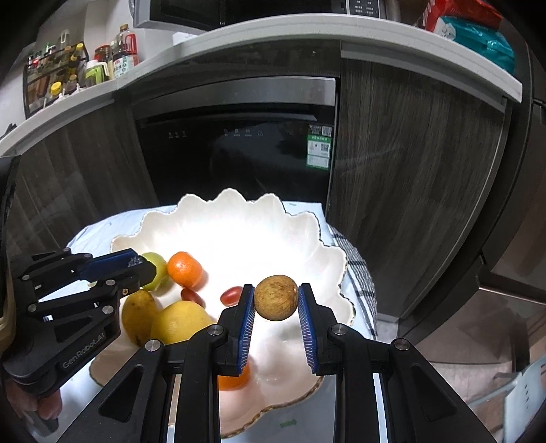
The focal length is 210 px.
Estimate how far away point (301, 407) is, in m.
0.140
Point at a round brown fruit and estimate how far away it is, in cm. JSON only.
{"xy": [275, 297], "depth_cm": 10.5}
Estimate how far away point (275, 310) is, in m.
0.104
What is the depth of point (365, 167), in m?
0.343
